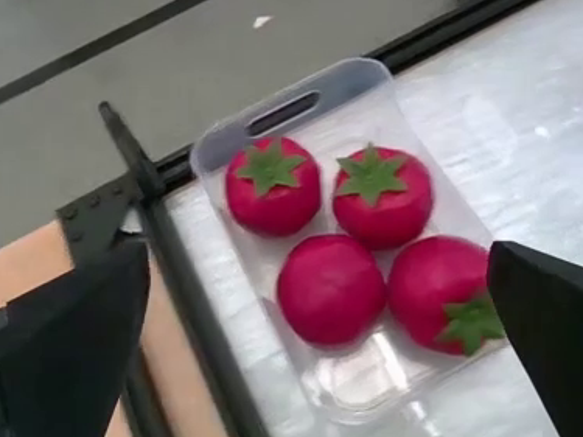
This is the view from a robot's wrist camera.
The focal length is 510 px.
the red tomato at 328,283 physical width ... 2.4 inches
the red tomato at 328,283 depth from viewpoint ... 11.3 inches
